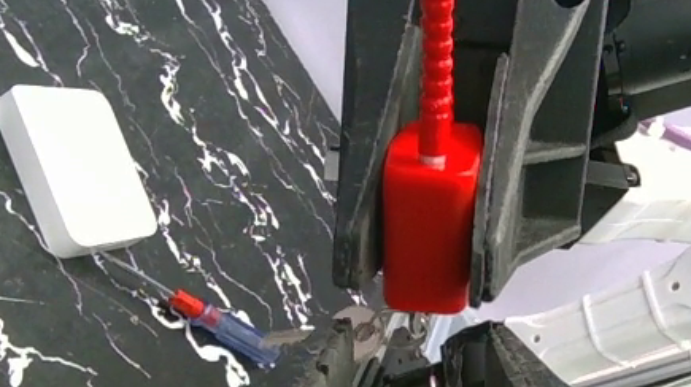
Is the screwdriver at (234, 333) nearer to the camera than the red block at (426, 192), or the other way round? The red block.
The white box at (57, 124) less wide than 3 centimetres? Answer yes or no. No.
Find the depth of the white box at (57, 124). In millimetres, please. 416 millimetres.
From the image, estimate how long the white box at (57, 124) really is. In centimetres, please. 10.8 centimetres.
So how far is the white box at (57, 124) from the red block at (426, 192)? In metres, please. 0.372 metres.
